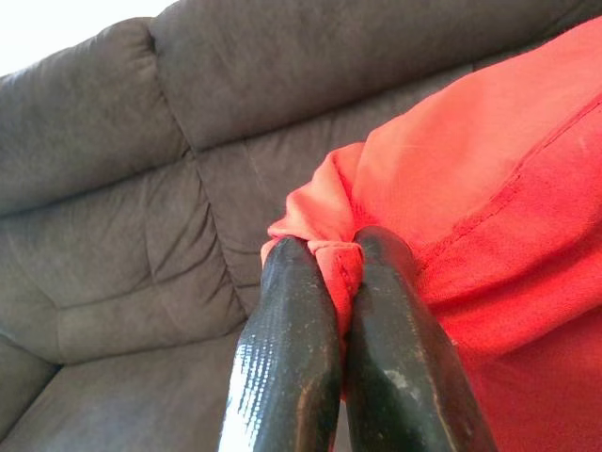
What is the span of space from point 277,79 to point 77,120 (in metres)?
0.33

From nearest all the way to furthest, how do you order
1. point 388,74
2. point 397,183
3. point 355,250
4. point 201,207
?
point 355,250 → point 397,183 → point 388,74 → point 201,207

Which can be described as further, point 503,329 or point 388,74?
point 388,74

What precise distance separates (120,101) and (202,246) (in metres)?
0.26

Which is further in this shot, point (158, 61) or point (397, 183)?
point (158, 61)

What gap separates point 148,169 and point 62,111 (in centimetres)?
15.0

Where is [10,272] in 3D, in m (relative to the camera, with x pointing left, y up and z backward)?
(0.574, -0.090, -0.747)

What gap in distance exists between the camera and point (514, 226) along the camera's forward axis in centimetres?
8.6

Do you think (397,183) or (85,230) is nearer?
(397,183)

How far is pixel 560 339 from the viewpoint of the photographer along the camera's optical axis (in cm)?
8.8

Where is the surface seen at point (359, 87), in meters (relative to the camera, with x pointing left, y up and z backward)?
(-0.071, 0.177, -0.484)

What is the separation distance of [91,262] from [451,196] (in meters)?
0.73

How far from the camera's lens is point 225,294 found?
0.67 m

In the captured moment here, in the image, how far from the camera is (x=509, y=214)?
0.284 feet

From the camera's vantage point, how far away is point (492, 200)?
0.09 meters

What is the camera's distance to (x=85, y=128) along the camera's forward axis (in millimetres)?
595

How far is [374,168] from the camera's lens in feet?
0.37

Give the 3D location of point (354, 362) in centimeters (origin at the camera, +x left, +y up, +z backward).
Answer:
(-0.8, -2.1, -5.9)

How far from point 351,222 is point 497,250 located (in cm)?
3.4

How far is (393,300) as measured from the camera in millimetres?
62

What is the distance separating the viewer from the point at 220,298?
67.4 centimetres

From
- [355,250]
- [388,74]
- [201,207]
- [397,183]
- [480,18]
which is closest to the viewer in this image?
[355,250]

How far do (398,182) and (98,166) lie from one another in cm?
64.5
